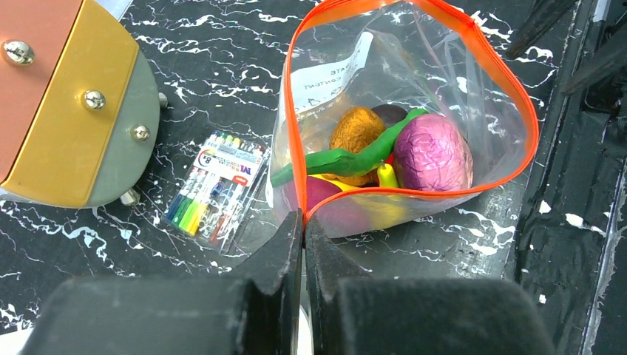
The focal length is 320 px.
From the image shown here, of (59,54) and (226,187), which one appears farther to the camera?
(226,187)

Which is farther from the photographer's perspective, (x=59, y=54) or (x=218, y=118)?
(x=218, y=118)

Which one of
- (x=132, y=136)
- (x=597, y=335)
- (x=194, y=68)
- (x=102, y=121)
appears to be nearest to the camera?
(x=597, y=335)

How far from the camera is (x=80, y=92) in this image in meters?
0.33

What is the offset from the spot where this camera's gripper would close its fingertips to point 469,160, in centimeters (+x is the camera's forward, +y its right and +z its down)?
(8.4, 12.0, -3.3)

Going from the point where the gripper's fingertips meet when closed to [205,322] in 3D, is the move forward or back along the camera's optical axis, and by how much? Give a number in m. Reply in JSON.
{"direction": "back", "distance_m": 0.114}

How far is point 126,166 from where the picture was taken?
1.310ft

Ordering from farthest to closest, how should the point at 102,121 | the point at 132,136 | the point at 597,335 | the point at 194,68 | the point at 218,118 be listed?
the point at 194,68, the point at 218,118, the point at 132,136, the point at 102,121, the point at 597,335

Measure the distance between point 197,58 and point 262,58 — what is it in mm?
113

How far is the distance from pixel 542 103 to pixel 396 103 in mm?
224

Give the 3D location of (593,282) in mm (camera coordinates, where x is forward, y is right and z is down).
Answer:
(307, 278, 99)

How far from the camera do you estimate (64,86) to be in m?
0.32

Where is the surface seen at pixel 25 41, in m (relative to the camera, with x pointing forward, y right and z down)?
(0.285, -0.255, -0.125)

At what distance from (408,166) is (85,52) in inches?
13.81

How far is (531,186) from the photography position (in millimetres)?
346

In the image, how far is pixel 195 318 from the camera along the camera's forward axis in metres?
0.03

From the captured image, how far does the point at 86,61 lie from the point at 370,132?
0.31 metres

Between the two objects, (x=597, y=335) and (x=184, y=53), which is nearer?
(x=597, y=335)

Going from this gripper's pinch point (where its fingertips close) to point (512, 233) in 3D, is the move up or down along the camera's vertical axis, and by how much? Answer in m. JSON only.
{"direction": "down", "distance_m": 0.037}

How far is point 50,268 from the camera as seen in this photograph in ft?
1.46

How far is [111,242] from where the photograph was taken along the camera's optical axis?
43.6cm

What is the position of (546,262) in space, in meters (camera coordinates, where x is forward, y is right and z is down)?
(0.321, 0.243, 0.084)

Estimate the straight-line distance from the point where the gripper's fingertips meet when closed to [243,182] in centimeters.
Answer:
26.9

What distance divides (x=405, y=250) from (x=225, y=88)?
340 mm

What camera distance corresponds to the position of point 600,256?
312 millimetres

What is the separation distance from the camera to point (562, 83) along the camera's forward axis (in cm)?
37.3

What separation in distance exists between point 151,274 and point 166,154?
0.17 m
